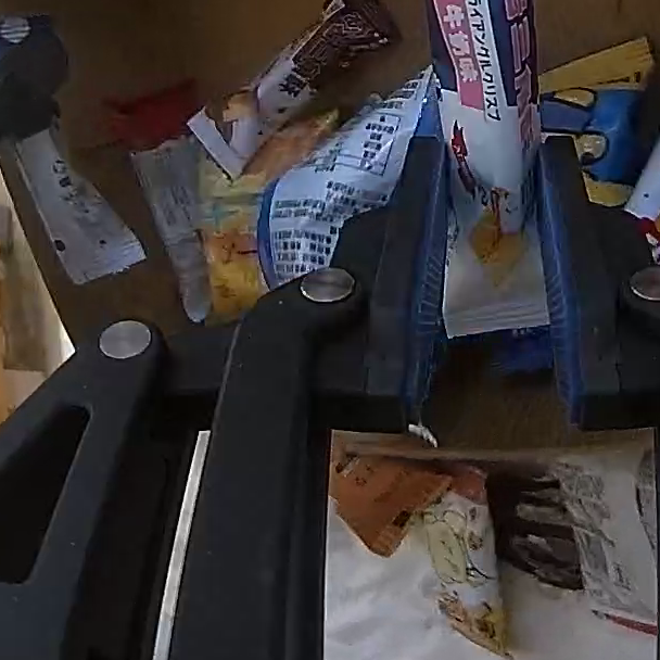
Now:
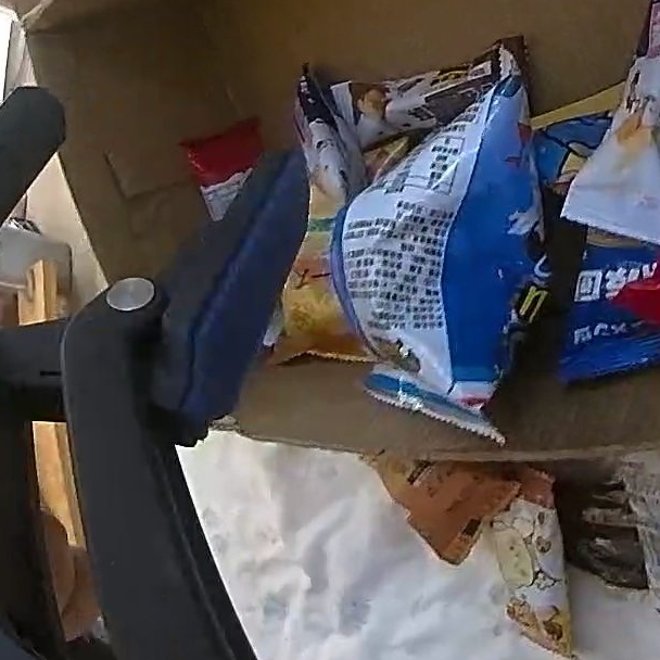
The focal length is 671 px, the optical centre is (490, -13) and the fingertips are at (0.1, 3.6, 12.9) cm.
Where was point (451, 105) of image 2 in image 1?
[387, 80]
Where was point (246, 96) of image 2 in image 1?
[183, 59]
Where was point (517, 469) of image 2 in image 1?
[447, 464]
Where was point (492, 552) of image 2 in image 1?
[423, 545]
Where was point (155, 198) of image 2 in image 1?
[81, 160]
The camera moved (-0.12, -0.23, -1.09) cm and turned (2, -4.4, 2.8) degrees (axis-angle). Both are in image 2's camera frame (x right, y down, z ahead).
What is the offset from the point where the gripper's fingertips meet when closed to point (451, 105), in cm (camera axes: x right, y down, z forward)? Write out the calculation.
Same point in image 1: (387, 80)
Lens distortion: small
With the camera's turn undone = (387, 80) rotated by (-2, 4.4, -2.8) degrees = (444, 107)
Shift in x = 444 − 451 = -7 px, too small to triangulate
Depth ≈ 23.9 cm
Right of the camera = (x − centre x) × depth / focal length = (451 − 490) × 23.9 / 671 = -1.4 cm
Down from the camera = (y − centre y) × depth / focal length = (105 − (-13)) × 23.9 / 671 = 4.2 cm
From the fingertips = (right, down, depth) − fingertips = (-1.4, 4.2, 23.9) − (0.1, 3.6, 12.9) = (-1.5, 0.6, 11.0) cm
Would closing now pinch that exact spot? no
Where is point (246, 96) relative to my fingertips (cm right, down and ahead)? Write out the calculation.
Same point in image 1: (183, 59)
Lens distortion: too large to triangulate
Depth ≈ 30.7 cm
Right of the camera ≈ -11.8 cm
Down from the camera ≈ 5.2 cm
From the fingertips = (right, down, depth) − fingertips = (-11.8, 5.2, 30.7) − (0.1, 3.6, 12.9) = (-11.9, 1.6, 17.8) cm
Would closing now pinch that exact spot? no
